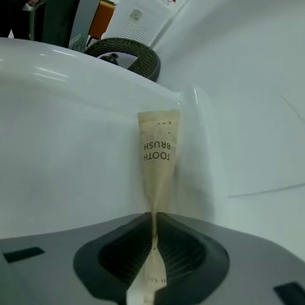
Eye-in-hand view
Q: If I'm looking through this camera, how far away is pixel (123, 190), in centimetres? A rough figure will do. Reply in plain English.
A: 12 centimeters or so.
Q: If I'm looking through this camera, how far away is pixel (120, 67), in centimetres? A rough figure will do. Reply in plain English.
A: 15 centimeters or so.
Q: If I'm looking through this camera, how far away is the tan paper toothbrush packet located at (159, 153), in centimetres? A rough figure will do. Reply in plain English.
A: 12 centimeters or so.
